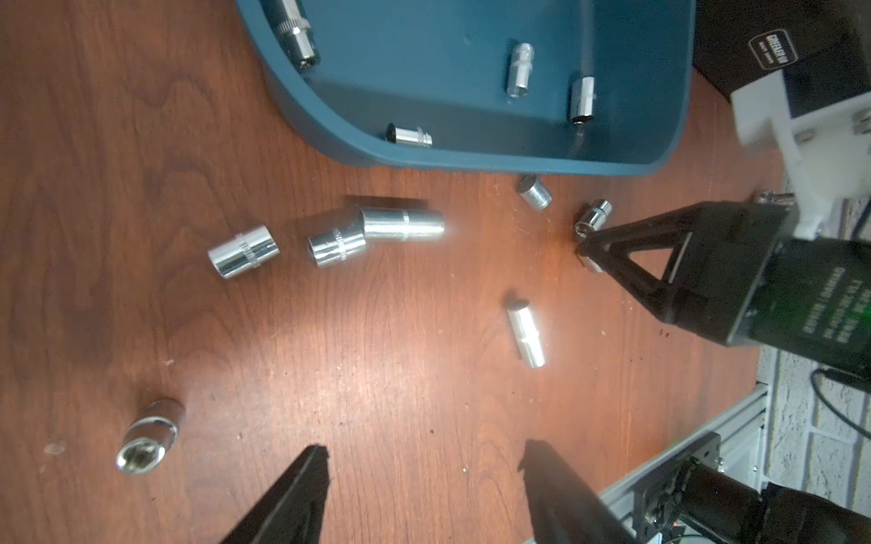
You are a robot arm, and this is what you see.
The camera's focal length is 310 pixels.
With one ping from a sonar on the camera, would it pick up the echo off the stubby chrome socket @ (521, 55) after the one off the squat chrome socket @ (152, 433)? yes
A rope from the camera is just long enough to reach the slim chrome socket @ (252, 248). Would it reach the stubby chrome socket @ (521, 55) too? no
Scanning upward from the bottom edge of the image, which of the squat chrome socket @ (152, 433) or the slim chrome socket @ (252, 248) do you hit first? the squat chrome socket
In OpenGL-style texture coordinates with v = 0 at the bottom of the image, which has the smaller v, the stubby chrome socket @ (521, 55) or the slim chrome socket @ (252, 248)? the slim chrome socket
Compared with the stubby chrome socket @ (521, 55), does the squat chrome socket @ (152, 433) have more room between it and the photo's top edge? yes
